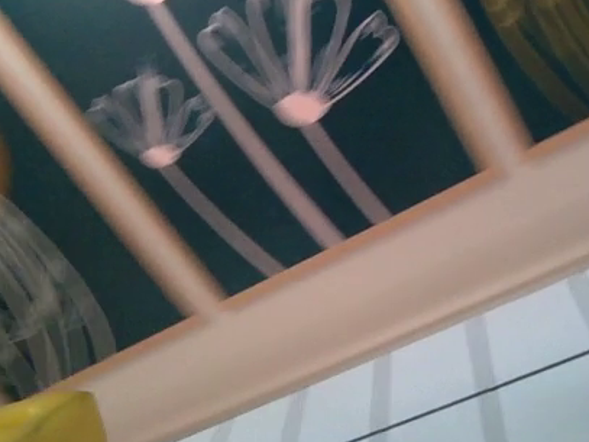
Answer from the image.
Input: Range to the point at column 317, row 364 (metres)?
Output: 0.623 m.
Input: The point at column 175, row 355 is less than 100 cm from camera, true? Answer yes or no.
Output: Yes.
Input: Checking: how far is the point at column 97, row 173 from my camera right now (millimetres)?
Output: 594 mm.
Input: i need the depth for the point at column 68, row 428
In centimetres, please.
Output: 8.9 cm.
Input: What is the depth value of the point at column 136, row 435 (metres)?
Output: 0.729 m.
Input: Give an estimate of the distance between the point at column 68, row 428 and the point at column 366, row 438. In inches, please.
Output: 17.2 in.
